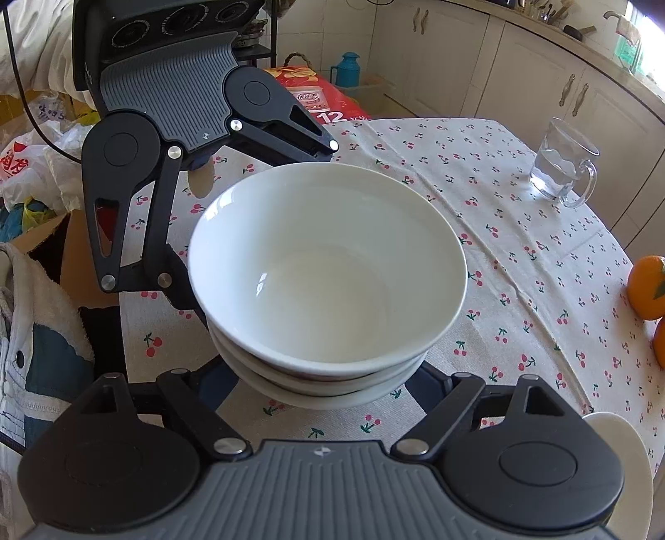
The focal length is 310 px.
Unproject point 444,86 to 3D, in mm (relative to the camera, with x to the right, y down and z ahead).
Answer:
(580, -937, 1156)

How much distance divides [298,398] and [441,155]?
34.6 cm

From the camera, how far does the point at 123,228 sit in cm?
11.7

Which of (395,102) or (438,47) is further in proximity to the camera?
(395,102)

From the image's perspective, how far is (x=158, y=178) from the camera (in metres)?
0.128

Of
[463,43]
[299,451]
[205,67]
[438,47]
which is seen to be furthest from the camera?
[438,47]

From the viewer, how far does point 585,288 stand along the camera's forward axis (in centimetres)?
24.3

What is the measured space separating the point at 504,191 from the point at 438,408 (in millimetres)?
341

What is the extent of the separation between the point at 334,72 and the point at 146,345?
169.3 centimetres

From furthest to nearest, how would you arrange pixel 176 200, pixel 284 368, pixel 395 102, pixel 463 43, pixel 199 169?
pixel 395 102
pixel 463 43
pixel 176 200
pixel 199 169
pixel 284 368

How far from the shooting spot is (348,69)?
4.345 ft

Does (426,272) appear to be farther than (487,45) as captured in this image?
No

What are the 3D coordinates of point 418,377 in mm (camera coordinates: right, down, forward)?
(36, 34, 109)

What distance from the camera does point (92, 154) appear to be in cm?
10.7

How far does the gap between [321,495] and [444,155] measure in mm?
385

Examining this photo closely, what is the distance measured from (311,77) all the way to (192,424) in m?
0.639

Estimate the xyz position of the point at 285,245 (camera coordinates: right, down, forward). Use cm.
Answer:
(-1.8, -1.9, 14.9)

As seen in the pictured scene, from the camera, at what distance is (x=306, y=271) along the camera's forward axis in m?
0.149

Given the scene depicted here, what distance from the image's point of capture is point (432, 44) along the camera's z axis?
3.518 ft

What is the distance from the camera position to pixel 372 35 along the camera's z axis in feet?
4.508

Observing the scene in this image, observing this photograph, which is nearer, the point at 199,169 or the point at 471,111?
the point at 199,169

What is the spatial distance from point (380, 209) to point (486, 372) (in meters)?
0.138

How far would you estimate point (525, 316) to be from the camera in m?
0.217
